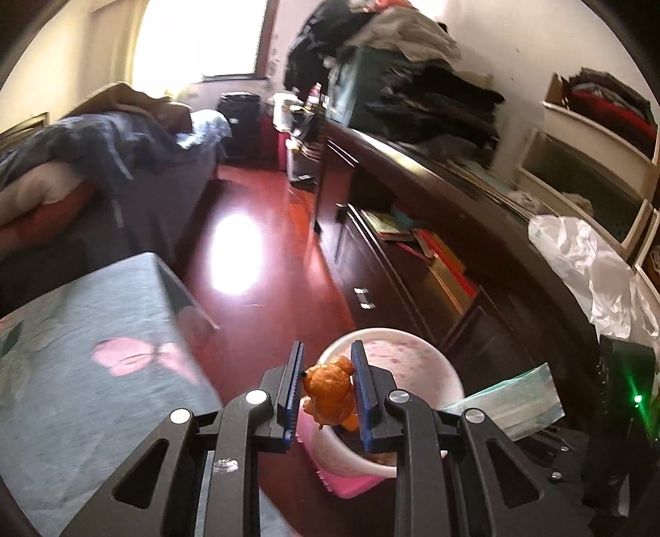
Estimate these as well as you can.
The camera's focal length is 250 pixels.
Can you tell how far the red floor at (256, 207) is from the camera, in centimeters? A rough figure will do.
158
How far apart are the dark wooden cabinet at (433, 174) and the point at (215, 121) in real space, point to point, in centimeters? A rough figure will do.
150
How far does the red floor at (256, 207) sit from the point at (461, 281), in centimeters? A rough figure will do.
143
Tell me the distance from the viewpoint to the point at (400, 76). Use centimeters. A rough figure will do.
45
